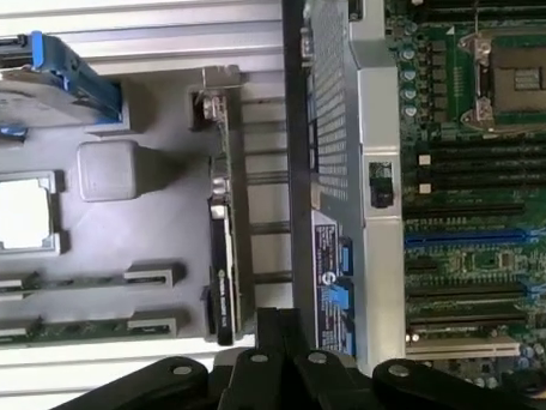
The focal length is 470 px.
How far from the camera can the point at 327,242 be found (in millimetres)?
361

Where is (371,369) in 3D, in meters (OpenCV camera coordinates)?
(0.042, 0.071, 0.210)

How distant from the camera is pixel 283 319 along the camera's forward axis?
142 mm

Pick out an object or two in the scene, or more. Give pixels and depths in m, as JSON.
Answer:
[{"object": "ram", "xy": [82, 332], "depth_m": 0.352}, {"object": "grey holder", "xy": [101, 246], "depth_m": 0.358}]

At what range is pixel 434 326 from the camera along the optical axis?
14.27 inches

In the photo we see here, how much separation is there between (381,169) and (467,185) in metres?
0.183

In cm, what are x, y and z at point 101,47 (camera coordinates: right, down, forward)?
(-13.6, -12.5, 35.8)

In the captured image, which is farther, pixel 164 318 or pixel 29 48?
pixel 164 318

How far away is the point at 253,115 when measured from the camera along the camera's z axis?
0.369 meters

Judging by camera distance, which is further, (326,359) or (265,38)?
(265,38)

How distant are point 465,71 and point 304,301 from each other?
8.26 inches

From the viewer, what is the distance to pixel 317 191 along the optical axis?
12.77 inches

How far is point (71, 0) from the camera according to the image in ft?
1.163

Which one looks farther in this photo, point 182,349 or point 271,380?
point 182,349

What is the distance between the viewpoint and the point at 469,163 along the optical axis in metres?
0.359

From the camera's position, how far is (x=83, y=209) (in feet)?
1.165

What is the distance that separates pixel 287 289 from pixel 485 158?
179 millimetres

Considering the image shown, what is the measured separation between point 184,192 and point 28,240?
4.81 inches
